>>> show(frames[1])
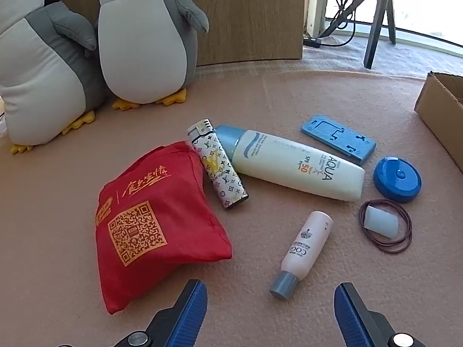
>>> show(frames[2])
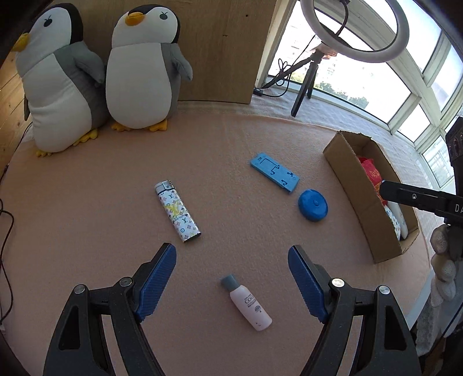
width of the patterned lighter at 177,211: 2.2 cm.
